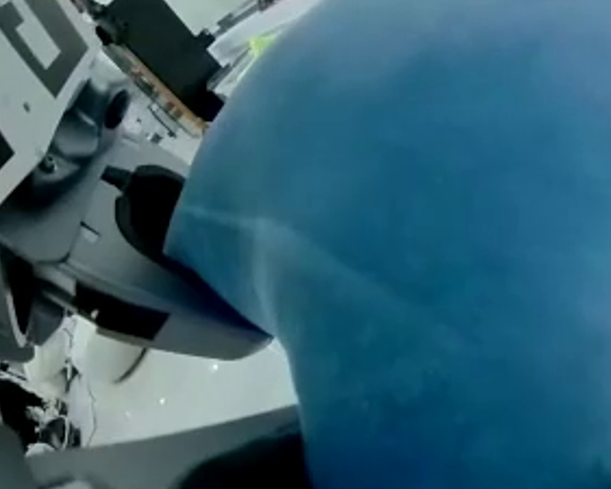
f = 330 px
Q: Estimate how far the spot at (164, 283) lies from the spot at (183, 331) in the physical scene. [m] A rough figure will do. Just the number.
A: 0.02
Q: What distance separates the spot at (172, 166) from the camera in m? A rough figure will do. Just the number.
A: 0.19
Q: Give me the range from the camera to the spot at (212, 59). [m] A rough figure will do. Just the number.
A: 2.47
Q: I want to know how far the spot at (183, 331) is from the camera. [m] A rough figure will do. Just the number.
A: 0.14
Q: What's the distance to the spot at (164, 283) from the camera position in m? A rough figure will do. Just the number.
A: 0.14
